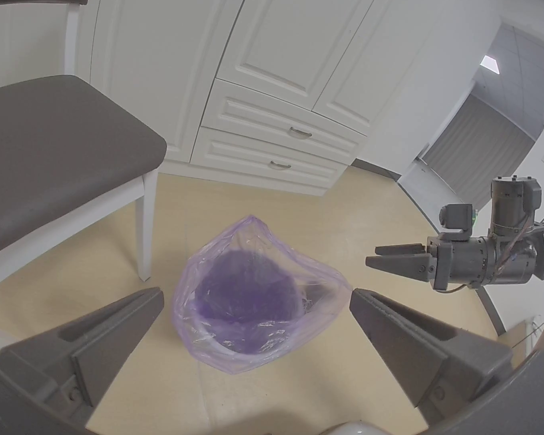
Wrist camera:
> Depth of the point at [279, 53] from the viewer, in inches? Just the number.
21.5
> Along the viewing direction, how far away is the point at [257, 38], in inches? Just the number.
19.3
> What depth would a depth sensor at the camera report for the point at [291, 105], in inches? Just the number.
27.9
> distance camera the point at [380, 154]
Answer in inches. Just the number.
75.6
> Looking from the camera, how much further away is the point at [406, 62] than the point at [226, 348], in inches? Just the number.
14.3
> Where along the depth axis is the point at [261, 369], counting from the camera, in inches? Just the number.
19.9
